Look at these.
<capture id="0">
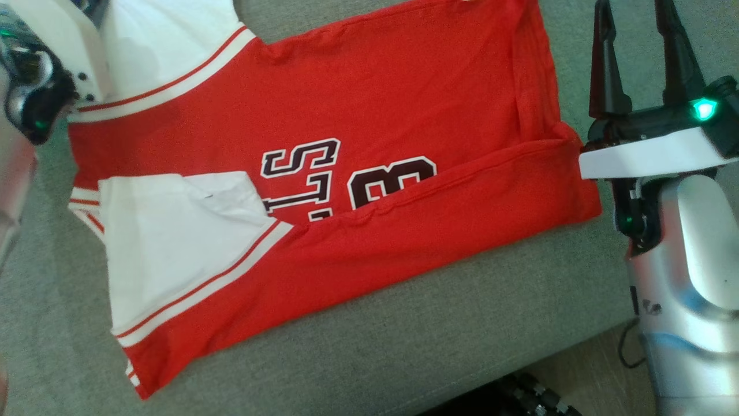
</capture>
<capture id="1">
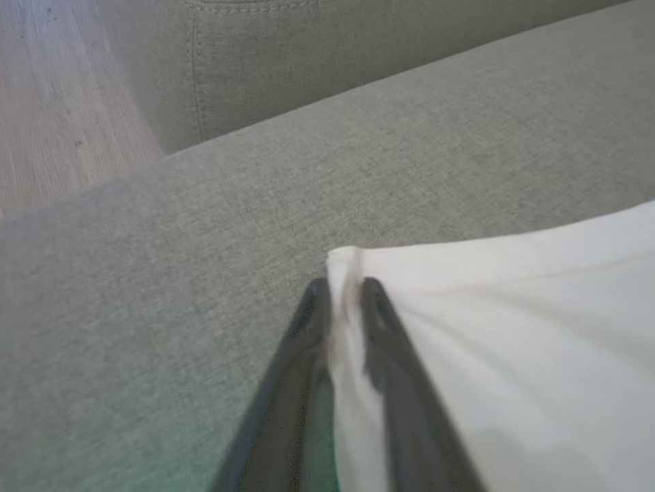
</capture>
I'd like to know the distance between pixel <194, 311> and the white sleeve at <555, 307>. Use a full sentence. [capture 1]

Measured point to point, pixel <194, 311> and the white sleeve at <555, 307> are 110 mm apart.

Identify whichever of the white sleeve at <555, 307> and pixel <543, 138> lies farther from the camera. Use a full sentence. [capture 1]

Between pixel <543, 138> and the white sleeve at <555, 307>, the one that lies farther from the camera is pixel <543, 138>.

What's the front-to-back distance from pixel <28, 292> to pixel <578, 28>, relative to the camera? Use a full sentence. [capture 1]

The camera's distance to pixel <578, 28> is greater than its distance to pixel <28, 292> by 75 mm.

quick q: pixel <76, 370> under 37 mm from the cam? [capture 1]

nope

